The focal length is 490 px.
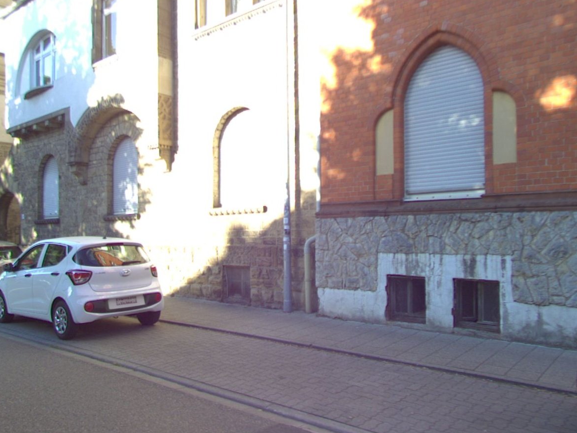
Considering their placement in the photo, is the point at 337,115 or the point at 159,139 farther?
the point at 159,139

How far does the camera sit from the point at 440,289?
281 inches

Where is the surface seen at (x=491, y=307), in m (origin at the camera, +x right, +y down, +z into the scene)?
(2.72, 1.20, 6.87)

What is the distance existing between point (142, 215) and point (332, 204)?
5.70 metres

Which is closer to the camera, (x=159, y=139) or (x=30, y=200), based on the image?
(x=159, y=139)

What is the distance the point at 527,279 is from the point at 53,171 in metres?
13.9

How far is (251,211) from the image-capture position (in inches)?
382

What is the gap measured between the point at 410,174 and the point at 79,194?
1000 cm

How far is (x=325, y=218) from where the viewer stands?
835 cm

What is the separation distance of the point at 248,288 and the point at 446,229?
440 centimetres

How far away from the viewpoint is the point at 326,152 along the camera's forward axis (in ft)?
27.8

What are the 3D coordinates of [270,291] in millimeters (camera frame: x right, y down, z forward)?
(-345, 1385, 9432)

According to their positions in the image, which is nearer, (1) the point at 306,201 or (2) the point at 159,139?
(1) the point at 306,201

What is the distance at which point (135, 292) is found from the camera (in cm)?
753

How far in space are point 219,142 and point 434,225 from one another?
526 centimetres

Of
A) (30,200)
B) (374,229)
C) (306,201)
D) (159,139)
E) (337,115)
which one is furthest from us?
(30,200)

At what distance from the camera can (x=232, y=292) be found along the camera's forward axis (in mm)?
10312

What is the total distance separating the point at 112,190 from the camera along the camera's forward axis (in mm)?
13162

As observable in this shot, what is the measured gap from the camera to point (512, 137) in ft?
22.2

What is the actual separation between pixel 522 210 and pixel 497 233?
0.43 m

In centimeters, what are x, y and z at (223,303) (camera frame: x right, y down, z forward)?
(-137, 176, 1021)

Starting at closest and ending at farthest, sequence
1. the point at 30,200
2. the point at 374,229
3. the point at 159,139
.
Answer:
1. the point at 374,229
2. the point at 159,139
3. the point at 30,200

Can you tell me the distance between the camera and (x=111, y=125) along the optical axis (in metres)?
12.9
